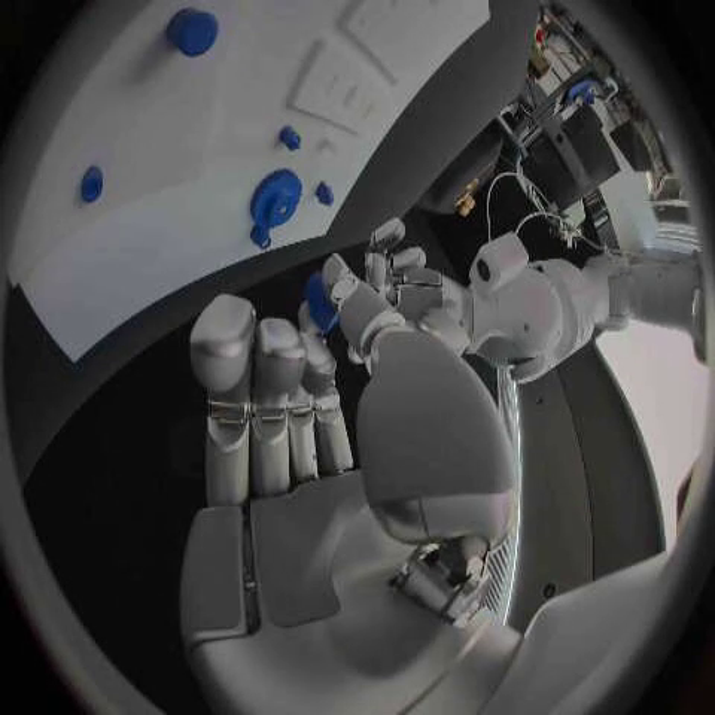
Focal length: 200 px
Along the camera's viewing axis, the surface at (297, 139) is 5.1 in out.
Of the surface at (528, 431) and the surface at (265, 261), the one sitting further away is the surface at (528, 431).
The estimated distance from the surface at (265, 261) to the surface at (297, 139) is 7.0 in.
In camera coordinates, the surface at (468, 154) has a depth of 35.2 in.
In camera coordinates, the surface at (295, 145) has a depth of 5.1 in.
